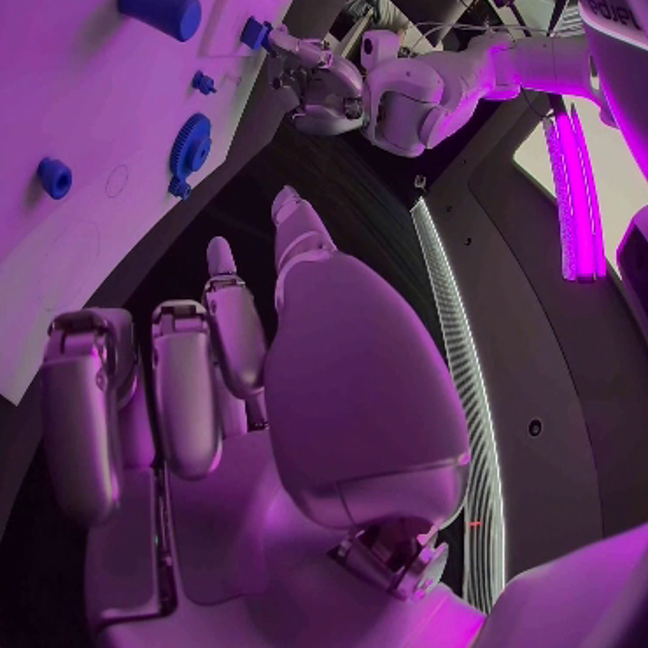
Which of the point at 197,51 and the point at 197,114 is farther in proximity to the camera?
the point at 197,114

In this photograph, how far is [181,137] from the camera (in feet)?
0.529

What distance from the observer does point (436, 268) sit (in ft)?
6.961

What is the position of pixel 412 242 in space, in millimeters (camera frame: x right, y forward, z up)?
(871, 2175, 608)

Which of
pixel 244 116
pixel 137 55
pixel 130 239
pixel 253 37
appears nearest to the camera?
pixel 137 55

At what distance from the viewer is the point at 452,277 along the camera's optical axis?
1.966 m

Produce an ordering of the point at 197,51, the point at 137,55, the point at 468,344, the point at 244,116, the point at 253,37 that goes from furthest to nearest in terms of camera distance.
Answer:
the point at 468,344 → the point at 244,116 → the point at 253,37 → the point at 197,51 → the point at 137,55

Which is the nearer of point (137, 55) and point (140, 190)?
point (137, 55)

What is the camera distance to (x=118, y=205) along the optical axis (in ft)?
0.423

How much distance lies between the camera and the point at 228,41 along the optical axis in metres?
0.130

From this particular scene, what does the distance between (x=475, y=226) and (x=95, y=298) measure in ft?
7.973

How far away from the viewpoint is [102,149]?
84 mm

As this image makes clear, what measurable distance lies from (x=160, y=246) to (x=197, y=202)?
0.097 metres

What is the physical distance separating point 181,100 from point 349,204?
149.5cm

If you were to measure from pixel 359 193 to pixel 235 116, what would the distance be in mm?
1627

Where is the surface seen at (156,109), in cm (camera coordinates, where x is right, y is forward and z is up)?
(-11.8, 11.2, 12.4)

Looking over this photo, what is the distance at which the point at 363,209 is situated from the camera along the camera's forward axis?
165.7 centimetres

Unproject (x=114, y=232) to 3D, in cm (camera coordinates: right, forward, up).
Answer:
(-17.4, 14.1, 5.9)

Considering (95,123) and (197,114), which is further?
(197,114)

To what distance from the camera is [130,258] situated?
0.196 metres

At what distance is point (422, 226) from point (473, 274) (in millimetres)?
831

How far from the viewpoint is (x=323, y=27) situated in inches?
15.19

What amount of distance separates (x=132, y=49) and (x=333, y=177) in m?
1.622
